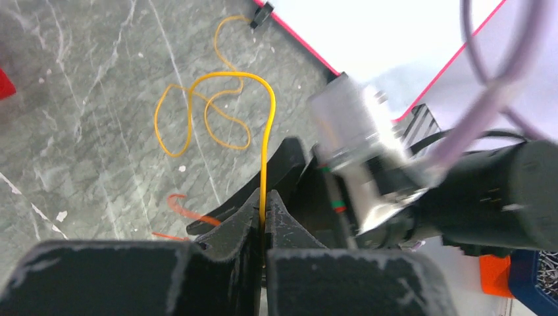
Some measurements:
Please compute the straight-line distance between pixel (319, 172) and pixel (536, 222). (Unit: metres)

approximately 0.109 metres

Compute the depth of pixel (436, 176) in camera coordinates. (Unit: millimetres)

approximately 111 millimetres

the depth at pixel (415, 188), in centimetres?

approximately 11.4 centimetres

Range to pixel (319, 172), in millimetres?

approximately 172 millimetres

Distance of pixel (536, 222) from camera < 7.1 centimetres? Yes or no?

no

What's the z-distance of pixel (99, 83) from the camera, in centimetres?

approximately 27.6 centimetres

